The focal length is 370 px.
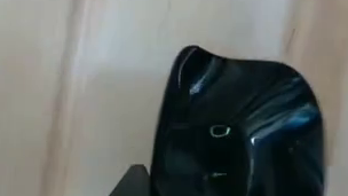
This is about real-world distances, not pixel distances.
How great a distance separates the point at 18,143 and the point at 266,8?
0.13m

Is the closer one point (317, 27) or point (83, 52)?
point (83, 52)

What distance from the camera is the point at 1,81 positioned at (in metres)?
0.14

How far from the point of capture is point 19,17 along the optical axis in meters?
0.14

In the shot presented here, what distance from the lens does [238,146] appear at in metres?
0.16

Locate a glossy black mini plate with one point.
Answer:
(243, 145)

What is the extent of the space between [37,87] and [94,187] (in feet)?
0.16

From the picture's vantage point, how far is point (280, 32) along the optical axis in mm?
188

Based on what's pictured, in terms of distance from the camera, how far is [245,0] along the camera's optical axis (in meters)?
0.18

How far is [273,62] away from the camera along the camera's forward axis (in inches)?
7.10

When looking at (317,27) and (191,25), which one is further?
(317,27)

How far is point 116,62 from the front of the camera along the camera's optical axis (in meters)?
0.16

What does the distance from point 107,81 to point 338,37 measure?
0.12 m

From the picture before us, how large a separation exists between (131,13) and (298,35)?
0.09 metres

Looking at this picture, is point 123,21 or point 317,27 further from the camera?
point 317,27

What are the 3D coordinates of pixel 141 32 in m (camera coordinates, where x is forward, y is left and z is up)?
(0.161, 0.014, 0.028)

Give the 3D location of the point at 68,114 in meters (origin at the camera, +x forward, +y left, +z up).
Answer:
(0.149, 0.044, -0.007)

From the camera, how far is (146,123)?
163 mm
